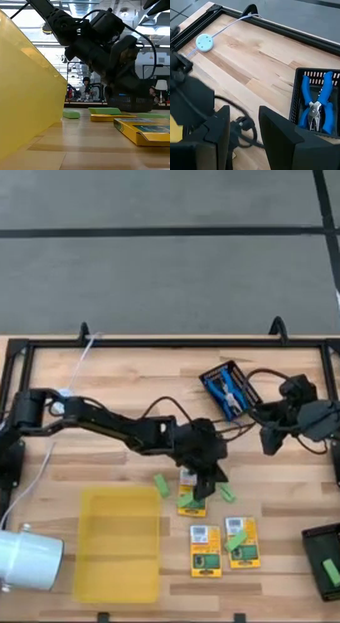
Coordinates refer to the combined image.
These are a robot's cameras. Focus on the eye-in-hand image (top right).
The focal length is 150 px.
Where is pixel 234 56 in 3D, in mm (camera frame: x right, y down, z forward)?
(-76, -99, 539)

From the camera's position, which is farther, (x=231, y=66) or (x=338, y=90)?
(x=231, y=66)

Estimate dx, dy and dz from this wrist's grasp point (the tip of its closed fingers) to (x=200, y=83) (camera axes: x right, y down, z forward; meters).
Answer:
(-0.066, -0.021, 0.087)

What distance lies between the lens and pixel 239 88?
18.23 inches

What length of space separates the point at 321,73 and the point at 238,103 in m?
0.221

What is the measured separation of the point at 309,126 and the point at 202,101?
0.250m

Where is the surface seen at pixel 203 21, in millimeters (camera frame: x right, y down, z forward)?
(-241, -302, 693)

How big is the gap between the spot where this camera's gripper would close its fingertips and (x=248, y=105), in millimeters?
320

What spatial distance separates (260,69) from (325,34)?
4.898 ft

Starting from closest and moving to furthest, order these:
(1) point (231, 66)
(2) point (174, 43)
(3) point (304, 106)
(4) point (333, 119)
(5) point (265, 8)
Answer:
(4) point (333, 119), (3) point (304, 106), (1) point (231, 66), (2) point (174, 43), (5) point (265, 8)

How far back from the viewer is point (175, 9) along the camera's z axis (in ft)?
9.247

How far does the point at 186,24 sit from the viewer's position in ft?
2.381

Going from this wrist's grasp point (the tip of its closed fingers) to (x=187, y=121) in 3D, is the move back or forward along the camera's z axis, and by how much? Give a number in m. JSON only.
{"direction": "forward", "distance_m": 0.079}

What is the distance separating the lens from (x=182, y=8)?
2.781m

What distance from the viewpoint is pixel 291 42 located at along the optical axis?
1.721 feet

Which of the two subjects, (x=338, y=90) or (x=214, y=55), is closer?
(x=338, y=90)

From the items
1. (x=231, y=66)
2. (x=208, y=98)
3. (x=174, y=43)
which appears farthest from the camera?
(x=174, y=43)

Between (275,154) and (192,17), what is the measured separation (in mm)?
843

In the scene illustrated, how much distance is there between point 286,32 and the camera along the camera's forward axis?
53.6 centimetres

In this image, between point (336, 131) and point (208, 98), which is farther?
point (336, 131)

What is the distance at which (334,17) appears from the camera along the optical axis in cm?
182.6

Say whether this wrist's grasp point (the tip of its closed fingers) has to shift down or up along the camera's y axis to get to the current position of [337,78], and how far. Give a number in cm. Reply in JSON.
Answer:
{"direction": "up", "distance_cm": 3.4}

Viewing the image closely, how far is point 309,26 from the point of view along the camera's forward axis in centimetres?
183.1

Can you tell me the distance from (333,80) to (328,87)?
0.157ft

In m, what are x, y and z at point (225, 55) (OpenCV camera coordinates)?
(-0.111, -0.110, 0.555)

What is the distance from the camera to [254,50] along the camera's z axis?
1.761ft

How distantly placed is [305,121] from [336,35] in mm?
1602
